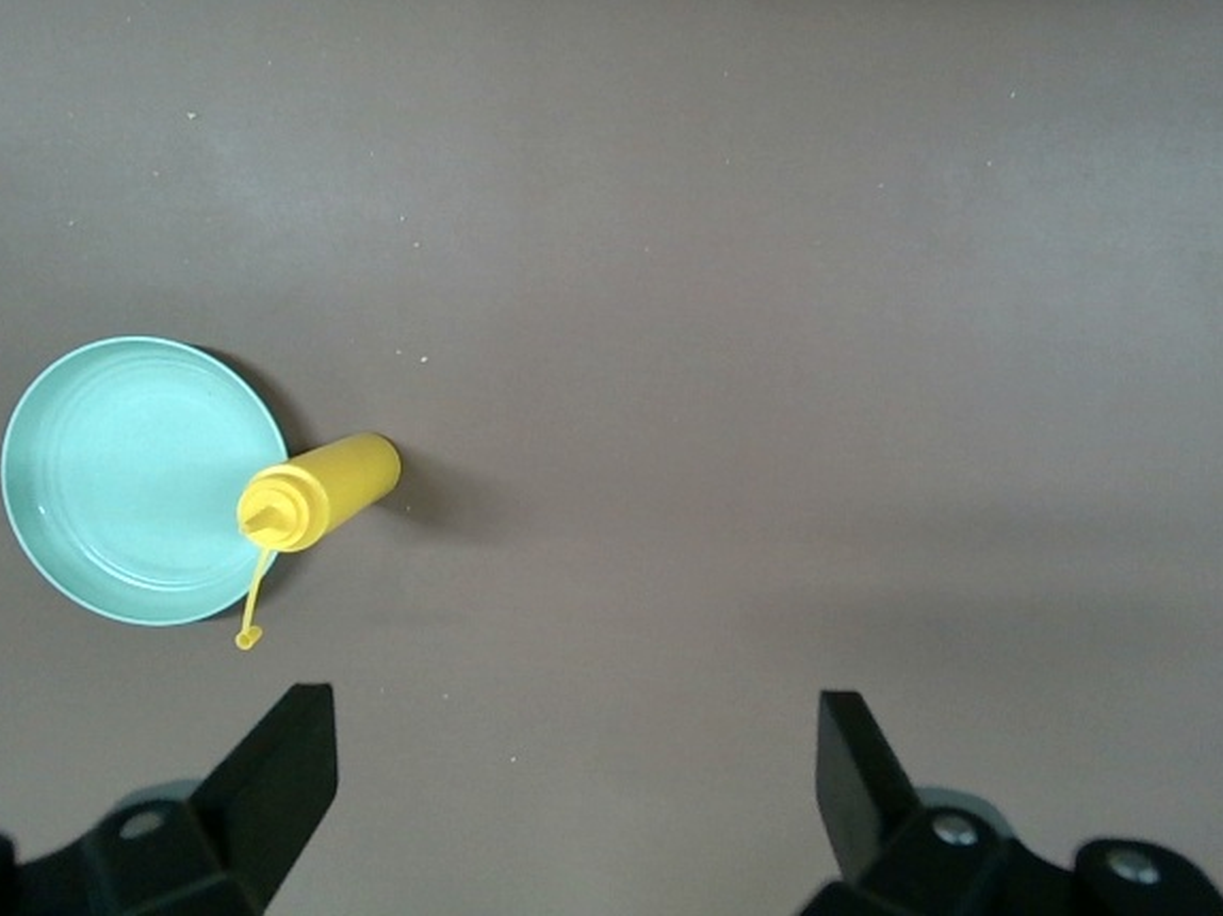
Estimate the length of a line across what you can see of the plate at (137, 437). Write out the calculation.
Actual span ≈ 19.6 cm
Opposite edges: (97, 611), (175, 343)
Span in pixels = √((175 − 97)² + (611 − 343)²) = 279 px
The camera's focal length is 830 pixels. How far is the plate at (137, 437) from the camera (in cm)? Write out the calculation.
Depth = focal length × actual span ÷ span in pixels = 830 × 19.6 ÷ 279 = 58.3 cm
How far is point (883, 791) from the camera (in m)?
0.115
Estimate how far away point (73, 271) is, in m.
0.563
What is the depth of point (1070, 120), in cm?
53.5
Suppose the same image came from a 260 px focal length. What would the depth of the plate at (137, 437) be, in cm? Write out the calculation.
Depth = focal length × actual span ÷ span in pixels = 260 × 19.6 ÷ 279 = 18.3 cm
